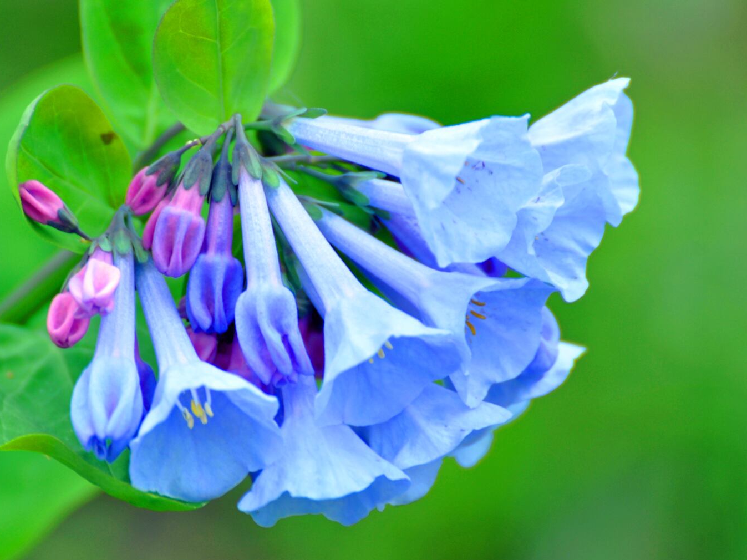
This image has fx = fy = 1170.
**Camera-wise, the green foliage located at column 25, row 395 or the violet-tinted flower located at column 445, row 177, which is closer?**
the violet-tinted flower

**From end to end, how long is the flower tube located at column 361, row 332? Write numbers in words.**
one inch

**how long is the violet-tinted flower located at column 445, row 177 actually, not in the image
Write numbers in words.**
one inch

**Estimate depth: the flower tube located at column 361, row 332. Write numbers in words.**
four inches

